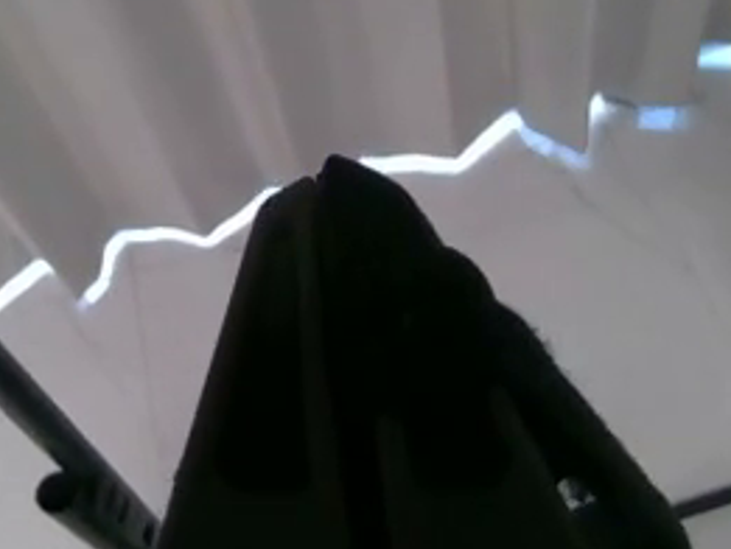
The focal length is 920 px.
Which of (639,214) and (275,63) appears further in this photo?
(639,214)

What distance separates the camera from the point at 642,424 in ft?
4.076

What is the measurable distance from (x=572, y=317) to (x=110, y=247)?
712 millimetres

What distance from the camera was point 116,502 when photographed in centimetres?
55.6

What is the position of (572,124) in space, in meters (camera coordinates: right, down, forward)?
(0.305, -0.226, 1.404)

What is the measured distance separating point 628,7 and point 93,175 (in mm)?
779

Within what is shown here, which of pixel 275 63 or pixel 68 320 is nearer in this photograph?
pixel 275 63

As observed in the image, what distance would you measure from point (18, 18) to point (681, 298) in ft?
3.113

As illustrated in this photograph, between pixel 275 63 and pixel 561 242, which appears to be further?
pixel 561 242

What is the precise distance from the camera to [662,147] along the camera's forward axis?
1.431 meters

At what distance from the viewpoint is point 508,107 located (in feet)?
4.634

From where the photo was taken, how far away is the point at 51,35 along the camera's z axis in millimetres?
1025

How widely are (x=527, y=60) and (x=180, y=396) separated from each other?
0.690 metres

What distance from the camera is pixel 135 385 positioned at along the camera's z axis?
133.7 cm

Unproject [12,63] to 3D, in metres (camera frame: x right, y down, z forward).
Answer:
(-0.430, -0.258, 1.053)

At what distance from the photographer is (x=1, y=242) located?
1.301 meters

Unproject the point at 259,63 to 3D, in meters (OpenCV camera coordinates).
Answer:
(-0.139, -0.274, 1.157)

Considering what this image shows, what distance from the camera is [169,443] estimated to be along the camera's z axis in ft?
4.212

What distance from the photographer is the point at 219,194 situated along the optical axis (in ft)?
4.500

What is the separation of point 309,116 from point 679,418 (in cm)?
62.9

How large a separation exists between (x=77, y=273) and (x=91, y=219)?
0.096 meters
